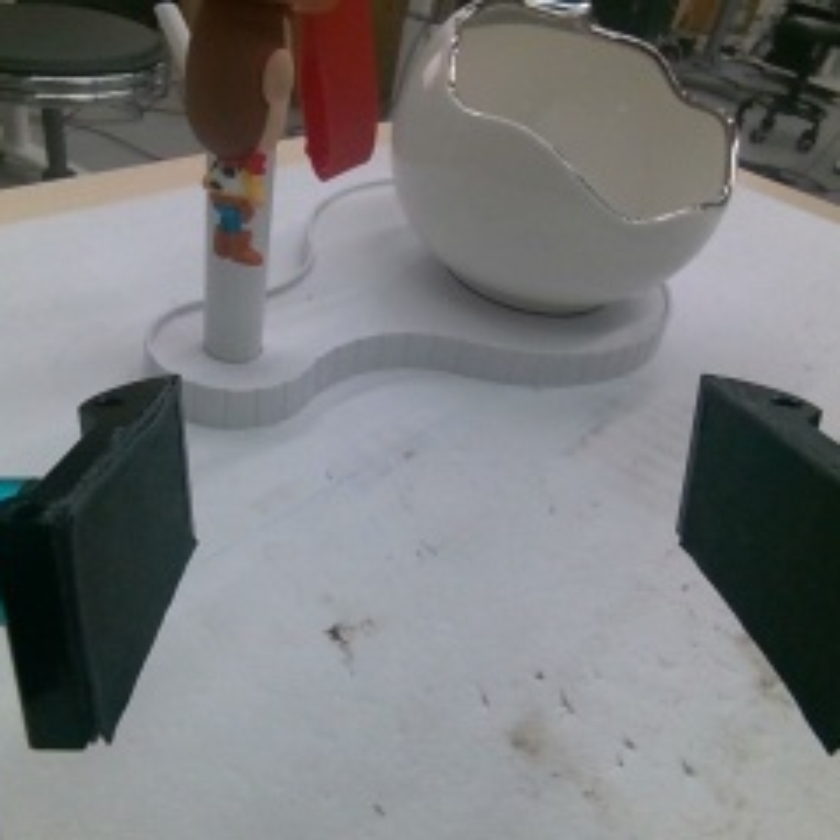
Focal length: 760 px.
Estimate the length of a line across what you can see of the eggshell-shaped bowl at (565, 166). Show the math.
True size ~ 12.5 cm
Edge pixels: (403, 88), (706, 240)
Size in pixels = sqrt((706 - 403)**2 + (240 - 88)**2) = 339 px
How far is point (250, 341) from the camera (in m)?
0.254
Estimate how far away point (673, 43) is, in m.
3.743
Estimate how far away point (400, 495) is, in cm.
23.5
